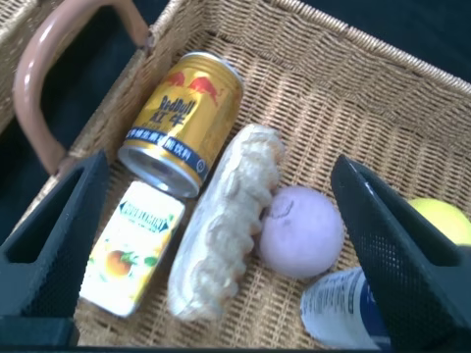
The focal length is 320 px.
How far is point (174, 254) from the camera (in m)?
0.243
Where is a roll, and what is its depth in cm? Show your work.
Location: (227, 226)
Edge pixels: (188, 320), (262, 127)
Apparent size = √((262 - 188)² + (320 - 127)²) = 207 px
Real size ≈ 13.2 cm
Depth = focal length · real size / apparent size = 320 · 13.2 / 207 = 20.4 cm
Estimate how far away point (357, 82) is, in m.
0.287
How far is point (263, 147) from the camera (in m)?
0.213
